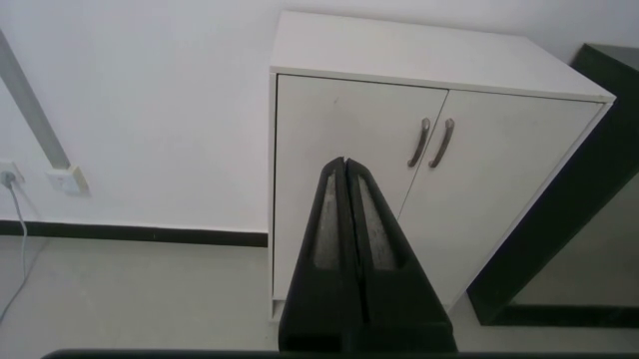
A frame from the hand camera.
**Question:** How far does pixel (582, 110) lie from the point of view of this shot?
A) 55cm B) 36cm
**Answer:** A) 55cm

**Question:** What depth does the camera see pixel (436, 65) at?
A) 14cm B) 55cm C) 28cm
**Answer:** B) 55cm

**Question:** Guess how far pixel (475, 260) is from the lens.
A) 138cm B) 85cm
**Answer:** B) 85cm

**Question:** Relative to the camera, is pixel (589, 341) nearer than pixel (541, 152)?
A) Yes B) No
**Answer:** B) No

**Question:** How far from the camera would you say pixel (615, 92) is?
A) 45cm B) 29cm C) 70cm
**Answer:** C) 70cm

**Question:** does pixel (575, 304) sit further than 50cm away from the lens
A) Yes B) No
**Answer:** A) Yes

